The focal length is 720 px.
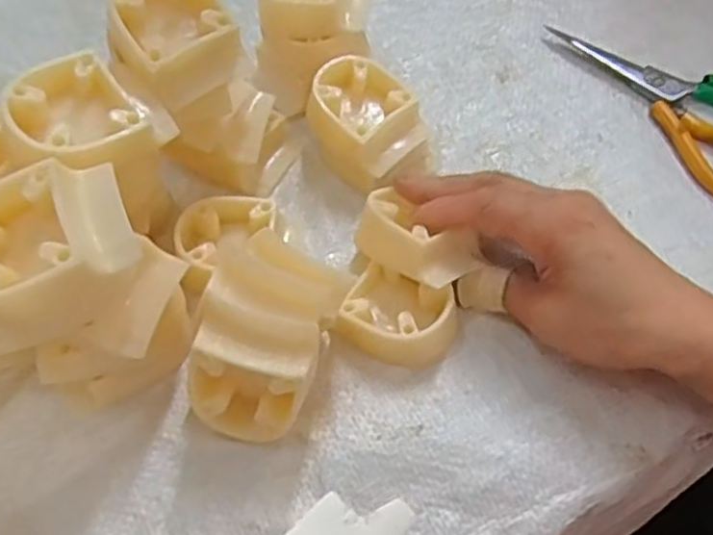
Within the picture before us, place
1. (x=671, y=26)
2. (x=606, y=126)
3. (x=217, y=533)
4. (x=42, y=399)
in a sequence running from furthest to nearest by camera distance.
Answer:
(x=671, y=26), (x=606, y=126), (x=42, y=399), (x=217, y=533)

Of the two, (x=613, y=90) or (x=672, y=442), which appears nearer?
(x=672, y=442)

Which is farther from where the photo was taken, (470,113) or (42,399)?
(470,113)

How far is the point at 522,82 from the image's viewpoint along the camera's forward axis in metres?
0.433

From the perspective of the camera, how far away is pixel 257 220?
357 millimetres

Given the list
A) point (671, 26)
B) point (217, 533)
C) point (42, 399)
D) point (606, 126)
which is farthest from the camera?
point (671, 26)

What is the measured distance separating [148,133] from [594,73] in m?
0.273

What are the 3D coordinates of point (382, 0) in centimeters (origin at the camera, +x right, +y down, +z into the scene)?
(1.7, -17.8, 47.9)

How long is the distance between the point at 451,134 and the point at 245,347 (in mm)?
195

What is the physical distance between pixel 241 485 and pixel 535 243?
15.9cm

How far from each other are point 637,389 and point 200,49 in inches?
9.76

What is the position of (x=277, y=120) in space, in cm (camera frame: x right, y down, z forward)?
(-4.3, -8.0, 39.5)

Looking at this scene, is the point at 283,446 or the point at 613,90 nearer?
the point at 283,446

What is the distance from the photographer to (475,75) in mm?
435

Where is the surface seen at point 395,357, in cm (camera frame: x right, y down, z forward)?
(1.8, 4.1, 32.5)

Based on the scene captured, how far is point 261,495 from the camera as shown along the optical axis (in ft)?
0.981

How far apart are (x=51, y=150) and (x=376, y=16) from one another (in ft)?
0.848

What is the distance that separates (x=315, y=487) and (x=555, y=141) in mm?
235

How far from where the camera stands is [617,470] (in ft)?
1.003

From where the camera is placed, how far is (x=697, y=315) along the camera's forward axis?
0.285 m

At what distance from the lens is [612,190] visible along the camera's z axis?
1.270 feet

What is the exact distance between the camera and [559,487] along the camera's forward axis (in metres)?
0.298

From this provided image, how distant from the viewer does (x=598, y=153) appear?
40.0 cm
